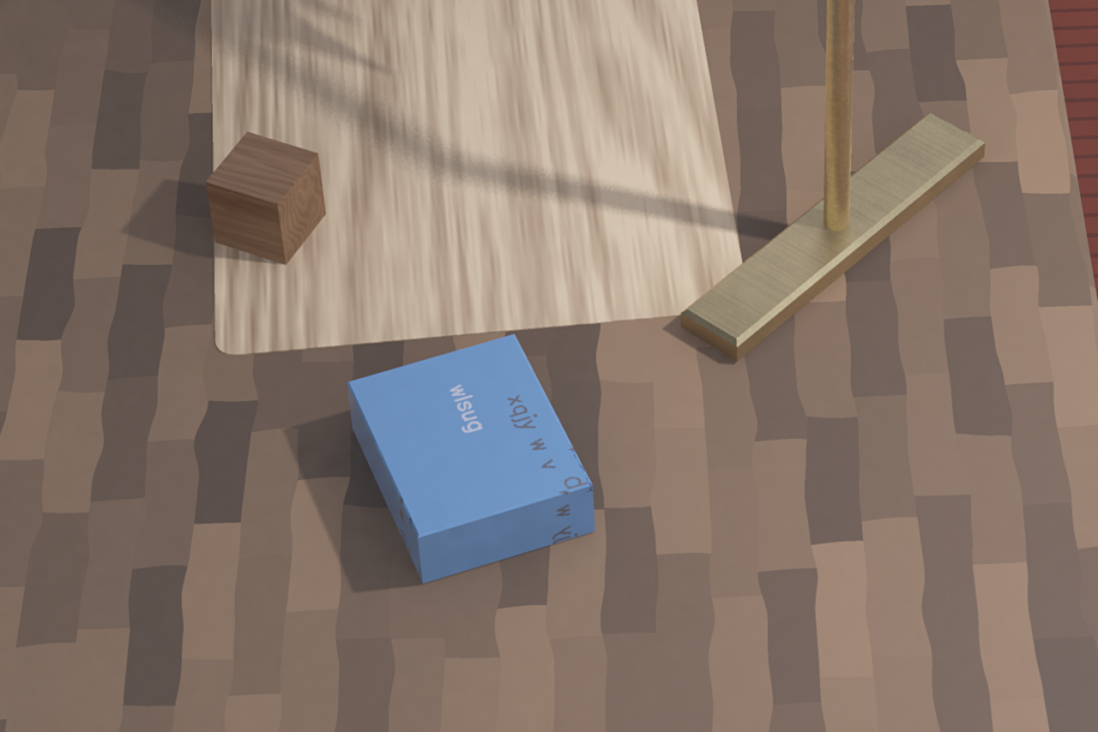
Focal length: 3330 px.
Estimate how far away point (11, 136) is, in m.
1.451
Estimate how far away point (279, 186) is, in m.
1.368
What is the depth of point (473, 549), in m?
1.254
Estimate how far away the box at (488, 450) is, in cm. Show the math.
True size ≈ 7.4 cm
Edges: (378, 484), (562, 428)
Size in the image = √((562 - 378)² + (484 - 428)²) = 192 px
Depth = focal length × true size / size in the image = 3330 × 7.4 / 192 = 128.3 cm
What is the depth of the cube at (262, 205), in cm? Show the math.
True size ≈ 4.8 cm
Edges: (248, 252), (283, 142)
Size in the image = √((283 - 248)² + (252 - 142)²) = 115 px
Depth = focal length × true size / size in the image = 3330 × 4.8 / 115 = 139.0 cm
